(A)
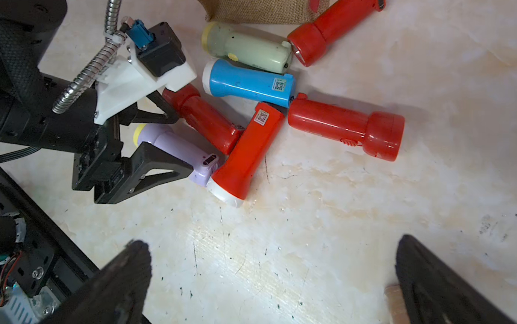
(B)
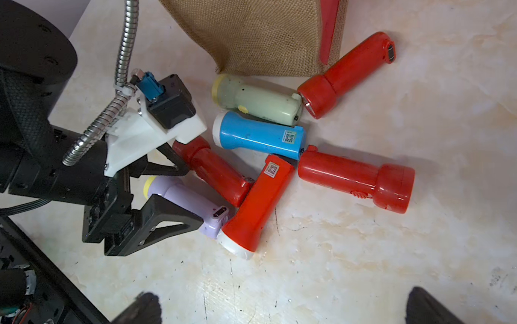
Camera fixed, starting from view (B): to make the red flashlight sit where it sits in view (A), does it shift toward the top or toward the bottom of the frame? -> toward the top
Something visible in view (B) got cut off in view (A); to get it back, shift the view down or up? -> up
